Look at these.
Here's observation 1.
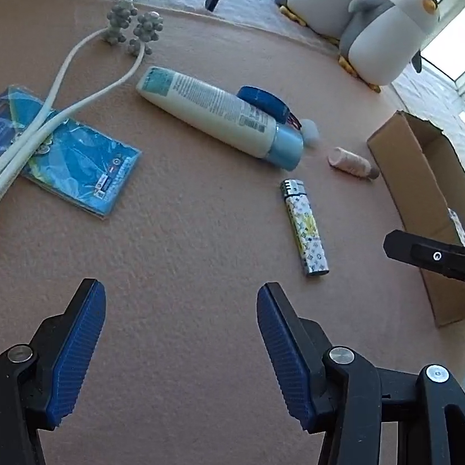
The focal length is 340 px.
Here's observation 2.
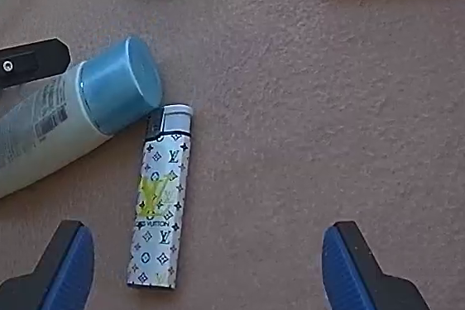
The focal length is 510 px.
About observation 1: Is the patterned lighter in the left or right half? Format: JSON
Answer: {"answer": "right"}
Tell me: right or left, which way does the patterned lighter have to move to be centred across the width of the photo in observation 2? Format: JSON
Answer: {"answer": "right"}
